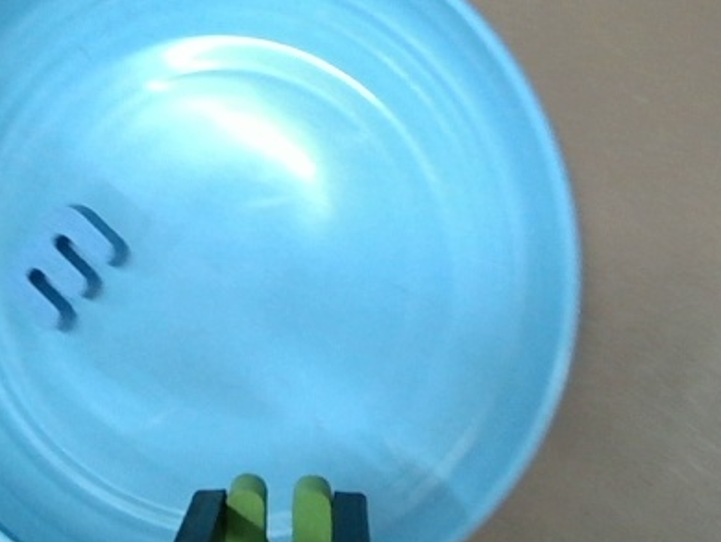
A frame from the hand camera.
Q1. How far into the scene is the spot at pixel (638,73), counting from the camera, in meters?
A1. Around 0.202 m

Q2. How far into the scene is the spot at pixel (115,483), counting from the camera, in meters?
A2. Around 0.216 m

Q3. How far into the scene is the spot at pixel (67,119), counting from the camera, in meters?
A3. Around 0.207 m

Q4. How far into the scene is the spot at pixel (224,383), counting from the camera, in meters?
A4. Around 0.215 m

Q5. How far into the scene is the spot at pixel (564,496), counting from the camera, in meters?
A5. Around 0.217 m

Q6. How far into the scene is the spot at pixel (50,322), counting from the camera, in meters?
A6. Around 0.211 m

